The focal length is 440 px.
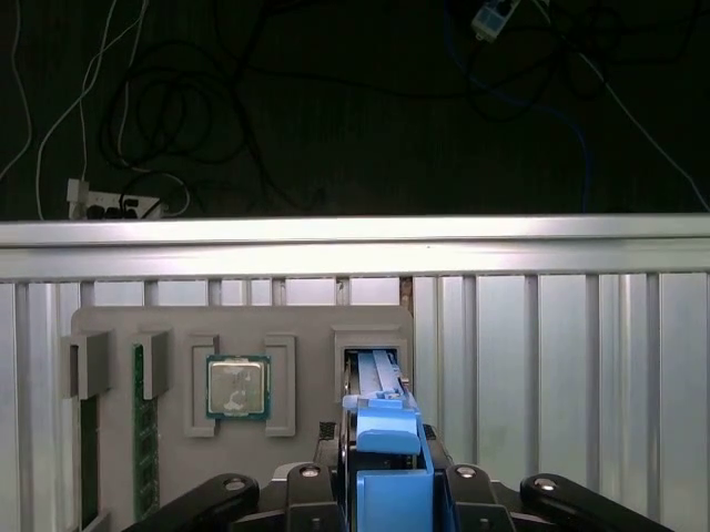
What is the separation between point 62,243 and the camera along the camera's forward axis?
27.0 centimetres

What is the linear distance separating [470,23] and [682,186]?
27.02 inches

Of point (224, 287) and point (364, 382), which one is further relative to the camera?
point (224, 287)

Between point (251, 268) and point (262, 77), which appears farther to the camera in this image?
point (262, 77)

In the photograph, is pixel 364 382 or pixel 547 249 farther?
pixel 547 249

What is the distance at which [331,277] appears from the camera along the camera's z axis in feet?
0.902

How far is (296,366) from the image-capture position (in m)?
0.264

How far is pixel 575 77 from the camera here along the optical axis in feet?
3.624

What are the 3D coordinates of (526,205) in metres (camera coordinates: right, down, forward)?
(0.433, -0.168, 1.107)

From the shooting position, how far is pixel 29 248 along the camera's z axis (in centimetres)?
27.0

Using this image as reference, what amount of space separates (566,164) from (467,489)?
117.7 centimetres

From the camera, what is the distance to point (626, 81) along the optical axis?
3.637 feet

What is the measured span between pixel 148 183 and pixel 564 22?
112.5 cm

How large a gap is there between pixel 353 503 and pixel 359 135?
3.484ft

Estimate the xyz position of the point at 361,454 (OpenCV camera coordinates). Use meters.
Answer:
(0.002, 0.051, 0.121)

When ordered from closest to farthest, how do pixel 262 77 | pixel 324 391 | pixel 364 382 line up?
pixel 364 382 < pixel 324 391 < pixel 262 77

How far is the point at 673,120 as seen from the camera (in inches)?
43.92

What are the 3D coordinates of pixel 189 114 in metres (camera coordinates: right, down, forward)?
(-0.416, -0.394, 1.092)

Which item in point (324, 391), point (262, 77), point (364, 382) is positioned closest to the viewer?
point (364, 382)

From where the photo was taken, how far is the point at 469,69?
1.098 m

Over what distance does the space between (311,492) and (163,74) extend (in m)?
1.228

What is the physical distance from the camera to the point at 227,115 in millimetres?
1091

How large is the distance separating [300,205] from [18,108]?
75.5 cm
